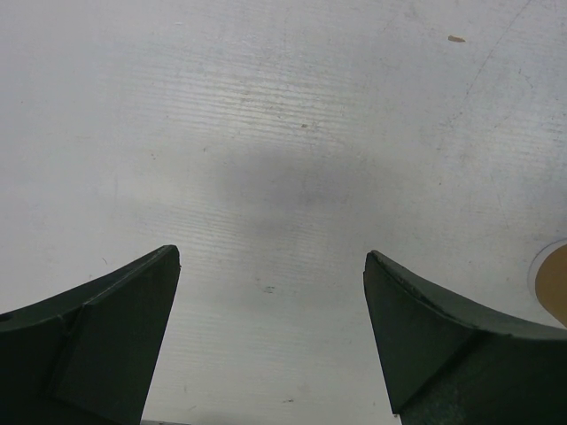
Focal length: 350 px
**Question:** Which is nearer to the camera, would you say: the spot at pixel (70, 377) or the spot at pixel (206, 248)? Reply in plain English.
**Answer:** It's the spot at pixel (70, 377).

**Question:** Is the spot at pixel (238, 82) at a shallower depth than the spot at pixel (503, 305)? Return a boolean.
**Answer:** true

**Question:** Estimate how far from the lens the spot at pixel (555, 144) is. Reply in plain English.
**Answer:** About 264 millimetres.

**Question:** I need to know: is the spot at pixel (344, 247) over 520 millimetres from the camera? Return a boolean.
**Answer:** false

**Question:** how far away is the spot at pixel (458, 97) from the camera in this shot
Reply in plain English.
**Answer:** That's 255 millimetres.

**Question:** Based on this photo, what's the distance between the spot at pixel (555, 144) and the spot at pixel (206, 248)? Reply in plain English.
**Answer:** ~280 millimetres

